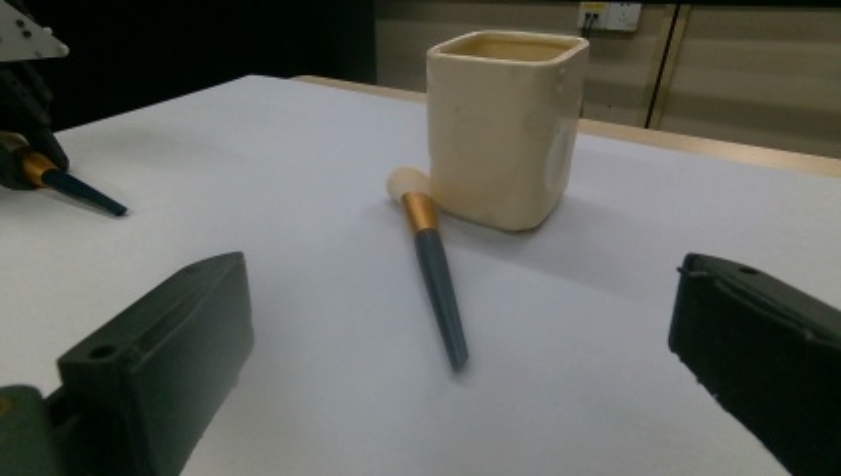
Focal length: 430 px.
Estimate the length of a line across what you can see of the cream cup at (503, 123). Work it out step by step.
Physical size ≈ 13.4 cm
Opposite edges: (499, 228), (508, 32)
Apparent size = √((508 − 499)² + (228 − 32)²) = 196 px
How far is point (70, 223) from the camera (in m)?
0.322
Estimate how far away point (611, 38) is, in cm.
130.8
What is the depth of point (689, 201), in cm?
30.8
